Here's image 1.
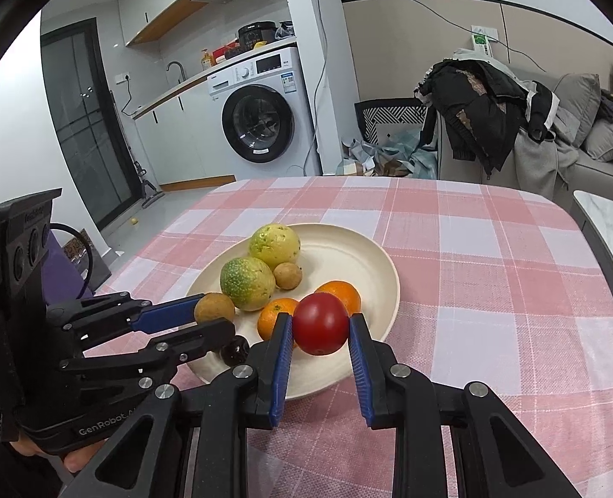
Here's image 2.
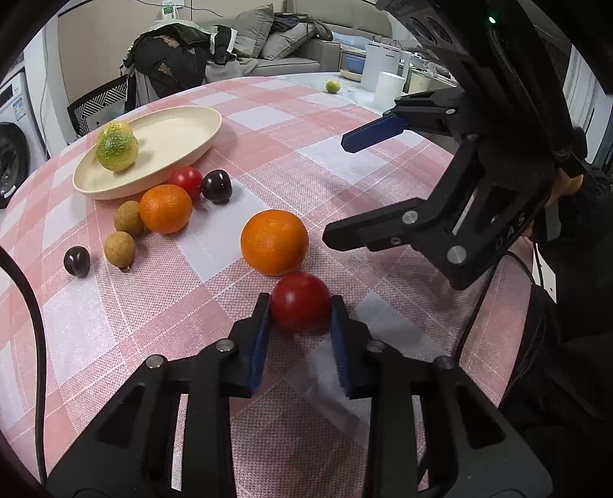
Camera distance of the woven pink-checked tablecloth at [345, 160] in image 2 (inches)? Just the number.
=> 10.7
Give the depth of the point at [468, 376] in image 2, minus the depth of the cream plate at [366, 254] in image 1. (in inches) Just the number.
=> -7.9
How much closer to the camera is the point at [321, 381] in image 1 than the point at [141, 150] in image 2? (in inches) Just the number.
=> 3.8
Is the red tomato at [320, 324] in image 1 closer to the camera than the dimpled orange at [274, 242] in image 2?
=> yes
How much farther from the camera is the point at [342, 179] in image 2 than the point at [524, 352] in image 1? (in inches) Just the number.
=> 4.2
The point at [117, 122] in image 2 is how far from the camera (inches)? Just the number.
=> 8.9
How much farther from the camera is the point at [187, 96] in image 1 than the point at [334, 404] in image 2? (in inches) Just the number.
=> 55.4
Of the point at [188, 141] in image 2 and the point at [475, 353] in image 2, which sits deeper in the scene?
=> point at [188, 141] in image 2
